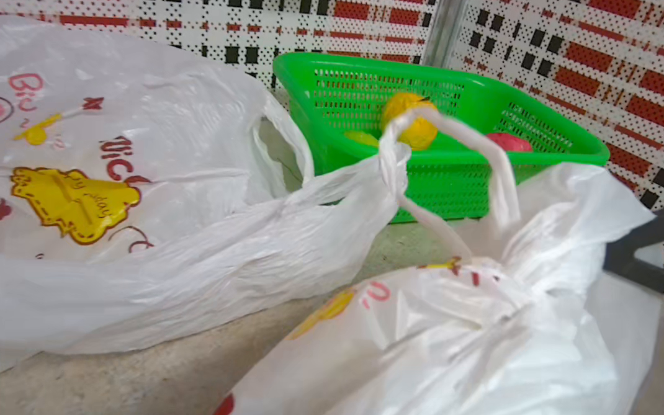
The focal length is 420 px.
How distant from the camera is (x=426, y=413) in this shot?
0.298ft

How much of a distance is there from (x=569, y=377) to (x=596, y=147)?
48.1 centimetres

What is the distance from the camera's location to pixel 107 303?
0.712ft

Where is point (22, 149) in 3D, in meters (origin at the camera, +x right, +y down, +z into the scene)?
(-0.224, -0.038, 0.317)

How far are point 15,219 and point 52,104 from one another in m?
0.093

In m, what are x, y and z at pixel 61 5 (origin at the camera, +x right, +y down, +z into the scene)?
(-0.278, -0.192, 0.464)

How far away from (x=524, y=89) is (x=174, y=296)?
0.677m

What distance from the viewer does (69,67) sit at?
14.54 inches

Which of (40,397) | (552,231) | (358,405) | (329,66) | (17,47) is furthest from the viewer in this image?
(329,66)

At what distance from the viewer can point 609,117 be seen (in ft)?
2.047

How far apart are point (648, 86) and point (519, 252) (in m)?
0.595

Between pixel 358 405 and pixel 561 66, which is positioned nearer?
pixel 358 405

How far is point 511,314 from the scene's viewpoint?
0.116 metres

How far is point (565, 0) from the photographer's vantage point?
25.52 inches

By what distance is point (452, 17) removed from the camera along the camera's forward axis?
780 mm

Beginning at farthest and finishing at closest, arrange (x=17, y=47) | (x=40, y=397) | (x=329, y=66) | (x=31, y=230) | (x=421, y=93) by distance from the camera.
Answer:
(x=421, y=93)
(x=329, y=66)
(x=17, y=47)
(x=31, y=230)
(x=40, y=397)

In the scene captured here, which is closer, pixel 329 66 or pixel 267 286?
pixel 267 286

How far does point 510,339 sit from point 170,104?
0.351 m

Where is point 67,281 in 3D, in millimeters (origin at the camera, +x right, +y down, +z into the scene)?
(-131, 36, 211)

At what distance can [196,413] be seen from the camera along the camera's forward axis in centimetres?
24.5

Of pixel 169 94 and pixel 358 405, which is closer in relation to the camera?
pixel 358 405

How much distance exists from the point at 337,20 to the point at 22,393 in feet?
1.986

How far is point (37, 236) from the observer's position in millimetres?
306
